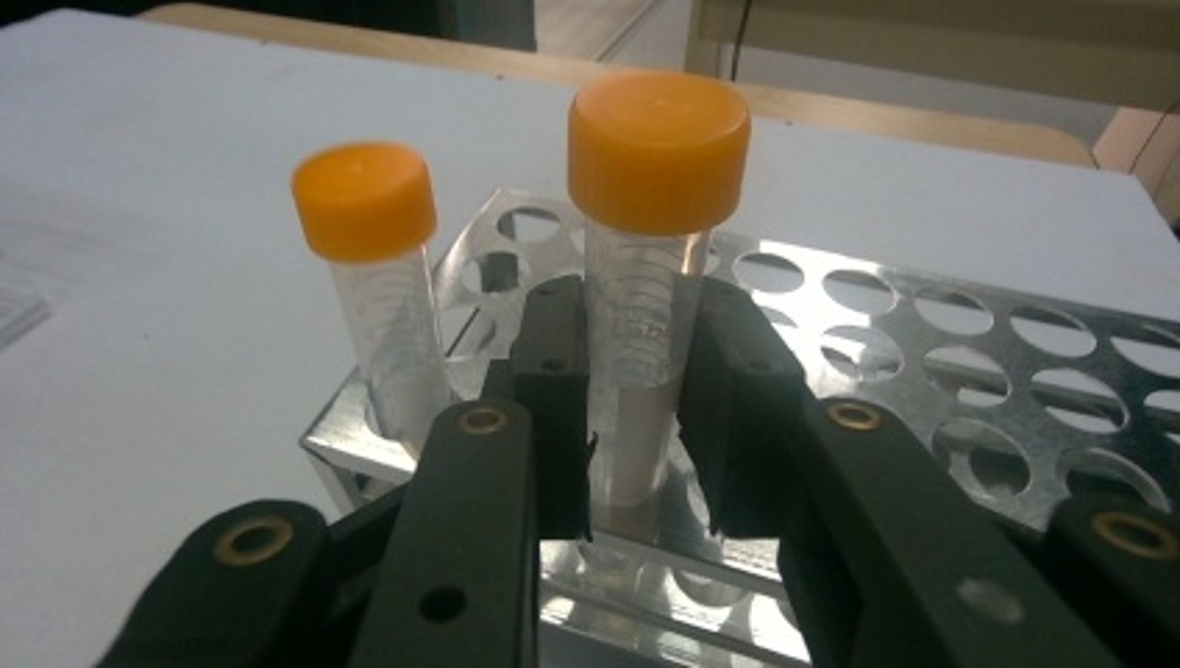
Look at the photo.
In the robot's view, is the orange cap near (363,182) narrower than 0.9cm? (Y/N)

N

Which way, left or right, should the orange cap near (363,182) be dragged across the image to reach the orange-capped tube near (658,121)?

right

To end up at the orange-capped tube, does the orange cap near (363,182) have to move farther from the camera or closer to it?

closer

